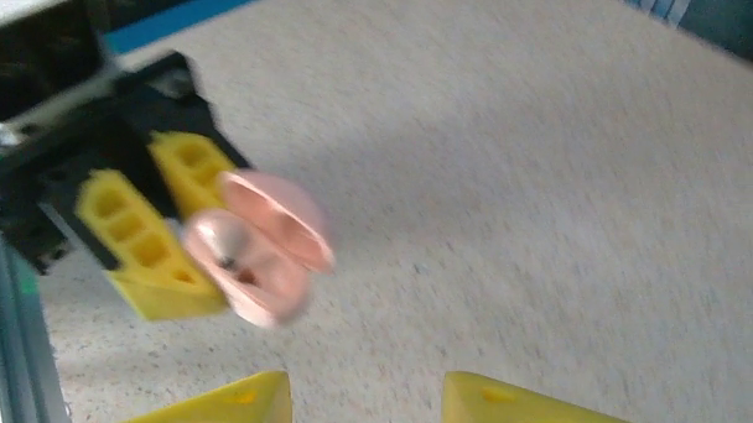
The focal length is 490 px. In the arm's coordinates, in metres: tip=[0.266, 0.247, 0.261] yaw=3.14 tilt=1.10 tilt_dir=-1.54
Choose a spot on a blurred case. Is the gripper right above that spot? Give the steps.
Blurred case: at (264, 254)
Spot straight below the gripper: below the picture
Offset right in the picture ≈ -0.037 m
Offset up in the picture ≈ 0.060 m
Picture right, in the arm's axes = (cos(yaw), sin(yaw)) = (cos(3.14), sin(3.14)) = (-1.000, 0.002)
Picture up, in the arm's axes = (-sin(yaw), cos(yaw)) = (-0.002, -1.000)
Move = offset right · picture right + offset up · picture up = -0.037 · (-1.000, 0.002) + 0.060 · (-0.002, -1.000) = (0.037, -0.060) m
Goal = tip + move = (0.266, 0.247) + (0.037, -0.060) = (0.303, 0.187) m
Distance to move = √(0.037² + (-0.060)²) = 0.070 m
Lined up (within 0.02 m)? 0.070 ≥ 0.02, so no
